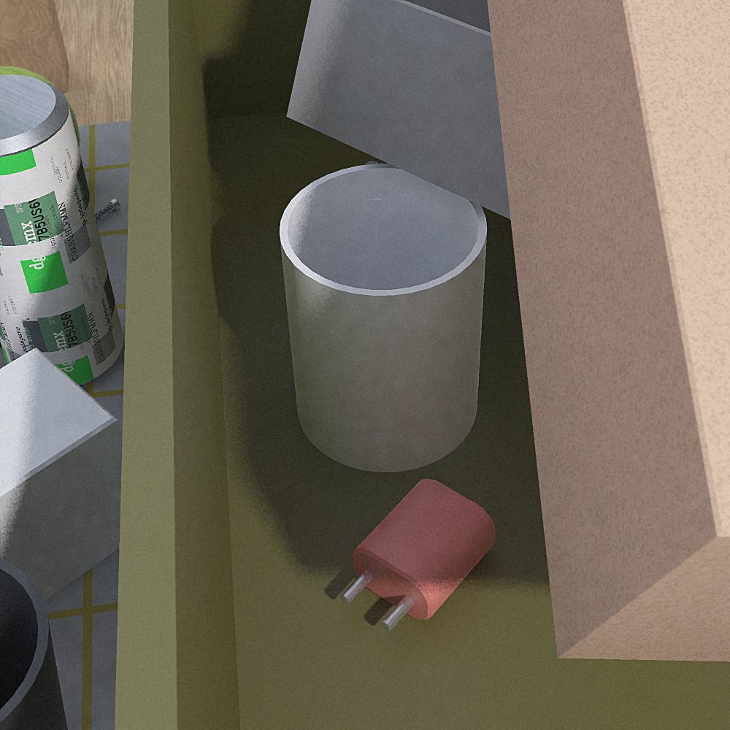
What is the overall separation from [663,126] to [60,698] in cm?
25.0

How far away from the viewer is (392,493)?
49.6cm

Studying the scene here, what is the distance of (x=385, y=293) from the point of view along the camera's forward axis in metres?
0.435

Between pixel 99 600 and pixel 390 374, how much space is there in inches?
5.56

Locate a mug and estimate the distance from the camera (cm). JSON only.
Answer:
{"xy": [384, 345], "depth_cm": 45.2}

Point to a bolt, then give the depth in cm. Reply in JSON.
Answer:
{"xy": [108, 209], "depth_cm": 63.0}

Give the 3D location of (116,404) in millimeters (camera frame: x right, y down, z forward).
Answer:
(-110, 18, 539)

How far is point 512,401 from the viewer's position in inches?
20.87

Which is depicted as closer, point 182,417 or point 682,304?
point 682,304

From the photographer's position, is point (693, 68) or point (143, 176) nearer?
point (693, 68)

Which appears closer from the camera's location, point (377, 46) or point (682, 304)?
point (682, 304)

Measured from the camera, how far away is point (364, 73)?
475 millimetres

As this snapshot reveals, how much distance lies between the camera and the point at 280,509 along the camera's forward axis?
1.615 feet

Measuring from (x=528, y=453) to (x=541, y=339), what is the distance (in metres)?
0.202

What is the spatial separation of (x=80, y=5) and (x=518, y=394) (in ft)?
6.189

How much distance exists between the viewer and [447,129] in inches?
18.06

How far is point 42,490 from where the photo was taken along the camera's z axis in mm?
433

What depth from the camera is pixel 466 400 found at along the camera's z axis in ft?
1.635

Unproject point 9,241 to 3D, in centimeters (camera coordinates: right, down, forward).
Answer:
(-14.0, -4.8, 48.0)
